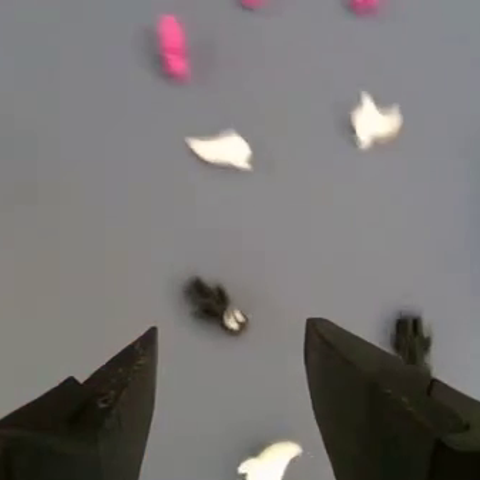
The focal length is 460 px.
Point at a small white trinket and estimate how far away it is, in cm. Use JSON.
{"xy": [222, 148], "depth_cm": 24.7}
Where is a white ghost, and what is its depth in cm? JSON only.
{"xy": [378, 121], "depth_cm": 27.0}
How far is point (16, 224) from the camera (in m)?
0.225
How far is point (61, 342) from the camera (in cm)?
21.2
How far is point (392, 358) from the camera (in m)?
0.082
